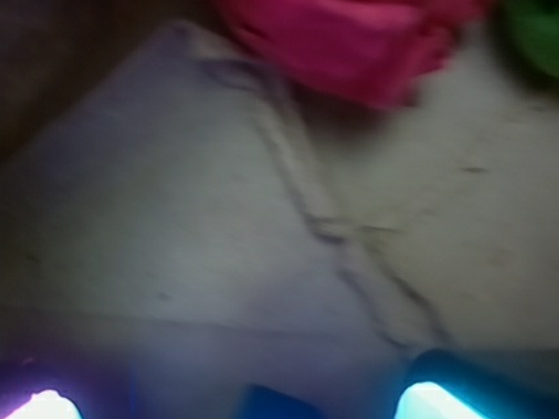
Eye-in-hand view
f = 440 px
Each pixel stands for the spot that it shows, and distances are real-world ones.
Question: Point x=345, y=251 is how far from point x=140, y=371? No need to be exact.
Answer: 6 cm

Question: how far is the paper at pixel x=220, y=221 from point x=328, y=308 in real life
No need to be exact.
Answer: 3 cm

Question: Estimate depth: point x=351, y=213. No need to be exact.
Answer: 11 cm

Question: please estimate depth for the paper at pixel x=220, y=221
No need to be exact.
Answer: 10 cm

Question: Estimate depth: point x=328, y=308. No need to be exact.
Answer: 10 cm

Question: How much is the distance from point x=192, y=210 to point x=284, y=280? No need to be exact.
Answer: 3 cm

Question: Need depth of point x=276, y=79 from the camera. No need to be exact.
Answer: 11 cm

